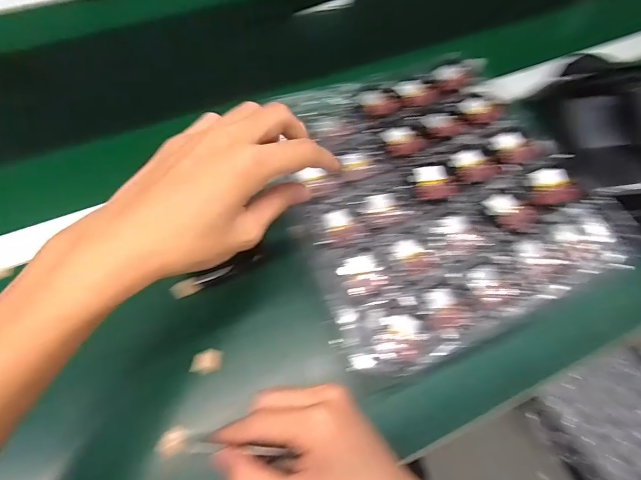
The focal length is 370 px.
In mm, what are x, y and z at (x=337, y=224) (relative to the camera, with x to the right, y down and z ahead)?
(16, -15, 340)

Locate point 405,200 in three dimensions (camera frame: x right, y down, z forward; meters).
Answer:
(0.081, -0.038, 0.346)

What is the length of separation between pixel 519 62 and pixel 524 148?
573mm

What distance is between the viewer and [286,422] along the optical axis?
0.824ft

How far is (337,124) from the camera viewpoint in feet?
1.266

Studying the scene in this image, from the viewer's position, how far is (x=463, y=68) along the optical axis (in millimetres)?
410

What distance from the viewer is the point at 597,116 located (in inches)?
16.08

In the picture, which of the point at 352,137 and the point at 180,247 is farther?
the point at 352,137

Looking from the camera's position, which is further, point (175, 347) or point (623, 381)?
point (623, 381)

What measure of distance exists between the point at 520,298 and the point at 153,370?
0.402 meters

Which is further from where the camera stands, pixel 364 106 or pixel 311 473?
pixel 364 106

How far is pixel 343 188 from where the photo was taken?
0.346 metres

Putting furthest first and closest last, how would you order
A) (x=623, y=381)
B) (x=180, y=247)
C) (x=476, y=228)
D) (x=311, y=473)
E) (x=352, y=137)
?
(x=623, y=381)
(x=352, y=137)
(x=476, y=228)
(x=311, y=473)
(x=180, y=247)

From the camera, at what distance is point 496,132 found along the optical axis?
0.385 meters

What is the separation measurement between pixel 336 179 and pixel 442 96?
0.570 ft

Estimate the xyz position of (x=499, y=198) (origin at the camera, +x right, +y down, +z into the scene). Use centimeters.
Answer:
(16.8, -4.0, 34.3)

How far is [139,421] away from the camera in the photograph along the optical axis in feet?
1.366

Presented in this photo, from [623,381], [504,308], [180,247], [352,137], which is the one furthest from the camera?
[623,381]

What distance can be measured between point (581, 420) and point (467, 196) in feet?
2.693

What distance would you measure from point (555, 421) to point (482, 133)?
817 mm

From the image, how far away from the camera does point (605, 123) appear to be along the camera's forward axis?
0.402 meters

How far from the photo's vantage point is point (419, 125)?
386 mm

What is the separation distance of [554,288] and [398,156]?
7.12 inches
